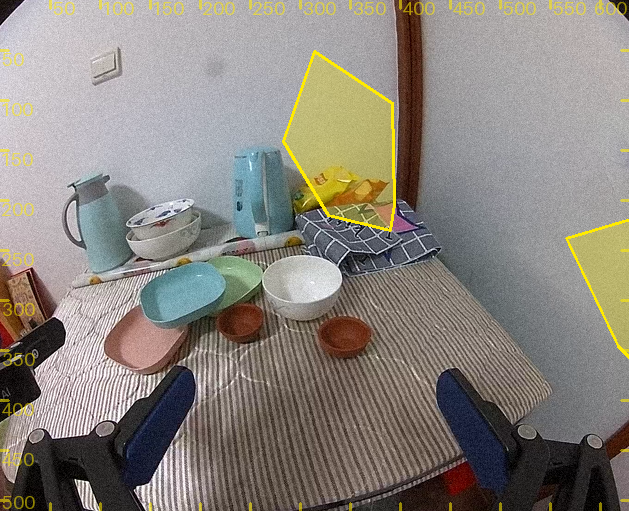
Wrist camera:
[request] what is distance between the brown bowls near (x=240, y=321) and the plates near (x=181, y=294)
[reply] About 120 millimeters.
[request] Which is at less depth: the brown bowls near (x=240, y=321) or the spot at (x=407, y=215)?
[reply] The brown bowls near (x=240, y=321).
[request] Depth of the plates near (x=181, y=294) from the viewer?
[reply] About 443 millimeters.
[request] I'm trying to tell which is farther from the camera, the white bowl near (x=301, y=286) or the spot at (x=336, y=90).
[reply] The spot at (x=336, y=90).
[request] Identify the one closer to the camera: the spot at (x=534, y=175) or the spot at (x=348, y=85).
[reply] The spot at (x=534, y=175).
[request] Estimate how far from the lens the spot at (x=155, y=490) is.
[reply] About 195 millimeters.
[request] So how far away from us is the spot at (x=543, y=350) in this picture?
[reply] About 405 millimeters.
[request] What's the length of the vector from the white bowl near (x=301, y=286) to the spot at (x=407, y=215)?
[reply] About 314 millimeters.
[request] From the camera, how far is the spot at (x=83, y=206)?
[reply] About 506 millimeters.
